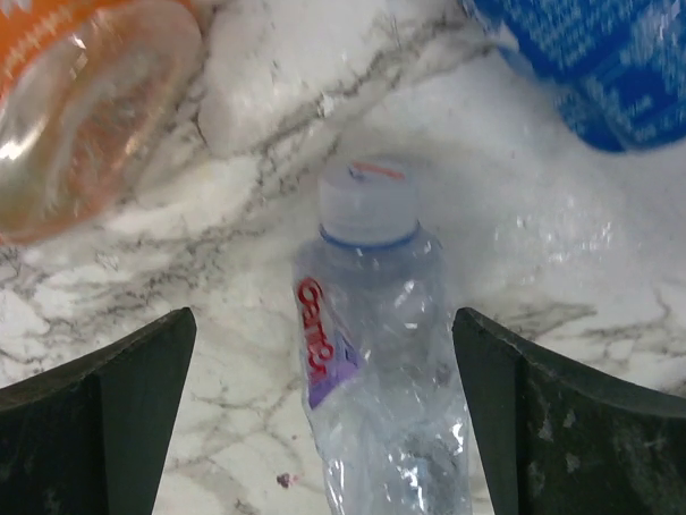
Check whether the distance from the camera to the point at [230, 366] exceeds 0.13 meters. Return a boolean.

True

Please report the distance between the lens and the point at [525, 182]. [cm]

16.3 centimeters.

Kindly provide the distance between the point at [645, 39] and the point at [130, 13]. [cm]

12.1 centimeters.

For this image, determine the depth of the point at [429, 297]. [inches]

6.5 inches.

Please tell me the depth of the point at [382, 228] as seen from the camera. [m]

0.156 meters.

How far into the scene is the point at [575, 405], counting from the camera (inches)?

2.9 inches.

